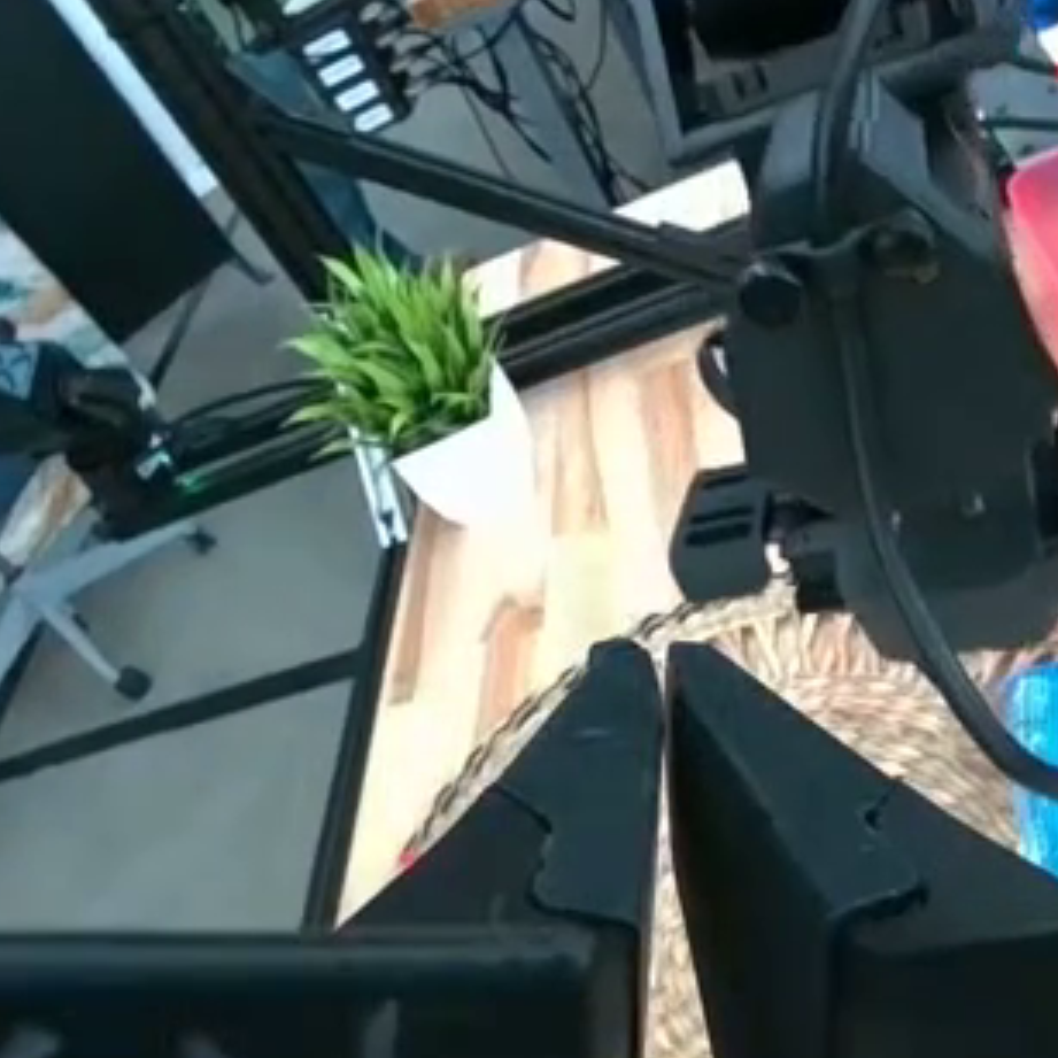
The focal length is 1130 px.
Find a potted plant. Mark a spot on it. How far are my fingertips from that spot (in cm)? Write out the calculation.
Where the fingertips would meet: pixel (679, 699), depth ≈ 10.9 cm
Potted plant: pixel (398, 346), depth ≈ 58.4 cm
Forward = object depth - fingertip depth = 58.4 - 10.9 = 47.5 cm
Right of the fingertips ≈ -10.0 cm
Down from the fingertips ≈ -10.3 cm
Straight-line distance = √(forward² + right² + down²) = √(47.5² + (-10.0)² + (-10.3)²) = 49.6 cm
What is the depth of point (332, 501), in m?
2.31
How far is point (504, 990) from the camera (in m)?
0.03
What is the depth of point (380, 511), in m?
0.69
